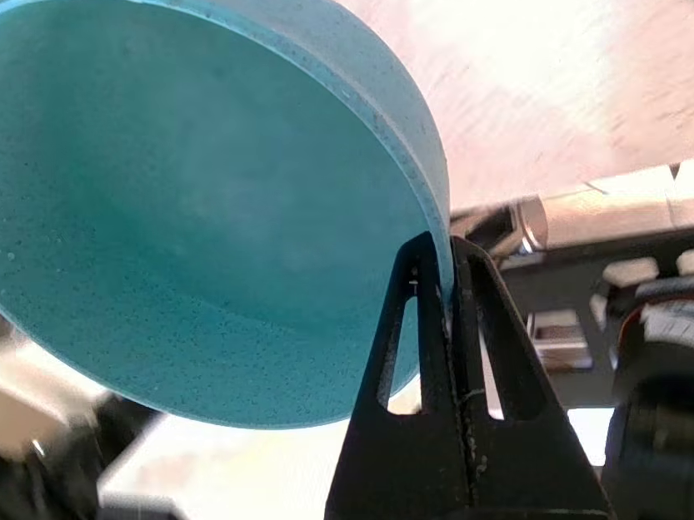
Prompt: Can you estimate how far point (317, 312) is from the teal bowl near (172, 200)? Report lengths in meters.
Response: 0.055 meters or so.

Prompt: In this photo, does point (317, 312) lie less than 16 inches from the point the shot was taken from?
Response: Yes

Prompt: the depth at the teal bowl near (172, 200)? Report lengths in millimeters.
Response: About 165 millimeters from the camera.

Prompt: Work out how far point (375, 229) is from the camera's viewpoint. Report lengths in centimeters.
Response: Depth: 15.8 centimeters.

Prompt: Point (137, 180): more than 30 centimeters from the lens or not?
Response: No

